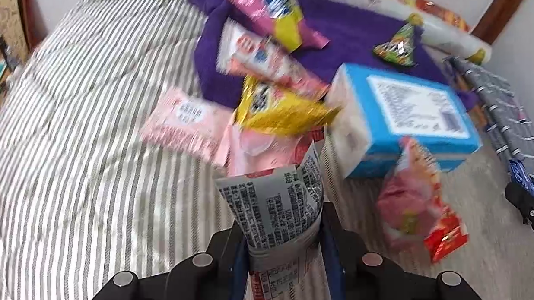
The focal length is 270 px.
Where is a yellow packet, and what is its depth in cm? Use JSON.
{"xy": [272, 110], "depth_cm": 19.7}
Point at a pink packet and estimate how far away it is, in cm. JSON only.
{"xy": [185, 124], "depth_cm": 19.9}
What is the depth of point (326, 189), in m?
0.22
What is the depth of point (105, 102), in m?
0.21
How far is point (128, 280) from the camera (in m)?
0.06
